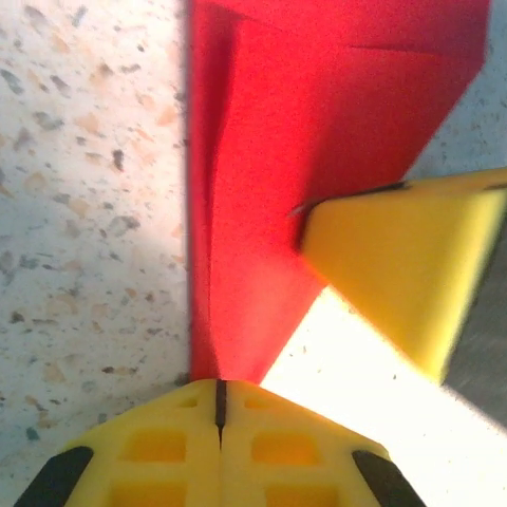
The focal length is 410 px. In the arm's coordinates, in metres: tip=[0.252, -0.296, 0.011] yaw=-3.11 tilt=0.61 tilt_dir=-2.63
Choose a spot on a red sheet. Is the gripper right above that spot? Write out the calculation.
Red sheet: pixel (319, 99)
Going straight down, the gripper lands at: (215, 398)
Gap right in the picture ~ 0.026 m
Gap up in the picture ~ 0.067 m
Picture right, in the arm's axes = (cos(yaw), sin(yaw)) = (cos(-3.11), sin(-3.11)) = (-1.000, -0.032)
Picture up, in the arm's axes = (-sin(yaw), cos(yaw)) = (0.032, -1.000)
Move = gap right * picture right + gap up * picture up = 0.026 * (-1.000, -0.032) + 0.067 * (0.032, -1.000) = (-0.024, -0.068) m
Goal = tip + move = (0.252, -0.296) + (-0.024, -0.068) = (0.228, -0.364) m
Length of the move = sqrt((-0.024)**2 + (-0.068)**2) = 0.072 m
Lined up (within 0.02 m)? 0.072 >= 0.02, so no
